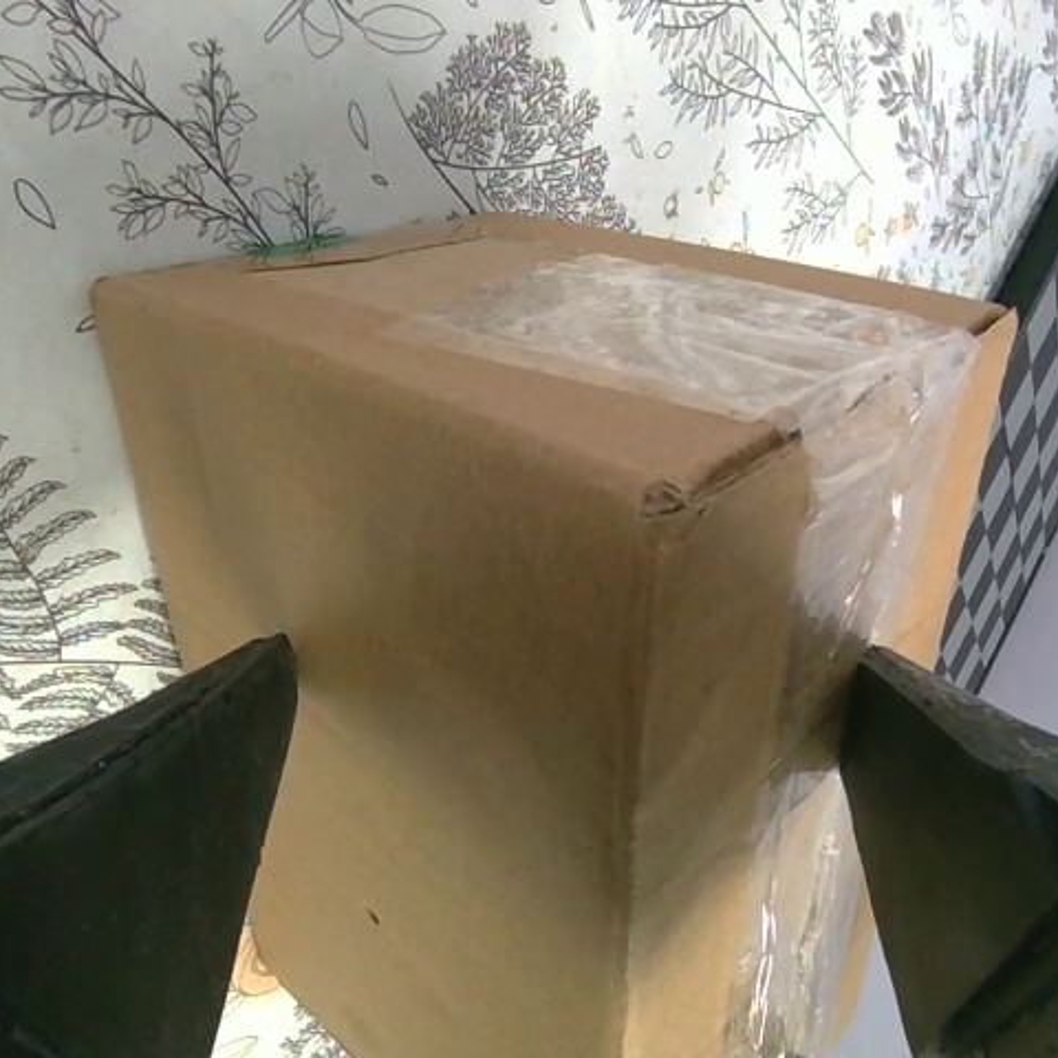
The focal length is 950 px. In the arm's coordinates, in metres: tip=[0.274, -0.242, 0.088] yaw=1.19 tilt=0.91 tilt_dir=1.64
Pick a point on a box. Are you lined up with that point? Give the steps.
Box: at (578, 527)
Spot straight below the gripper: (566, 658)
Gap right in the image ≈ -0.028 m
Gap up in the image ≈ 0.046 m
Image right, in the arm's axes = (cos(yaw), sin(yaw)) = (cos(1.19), sin(1.19)) = (0.372, 0.928)
Image up, in the arm's axes = (-sin(yaw), cos(yaw)) = (-0.928, 0.372)
Move = gap right * image right + gap up * image up = -0.028 * (0.372, 0.928) + 0.046 * (-0.928, 0.372) = (-0.053, -0.009) m
Target = tip + move = (0.274, -0.242) + (-0.053, -0.009) = (0.221, -0.251) m
Length of the move = sqrt((-0.053)^2 + (-0.009)^2) = 0.054 m
Lined up (within 0.02 m)? 0.054 >= 0.02, so no
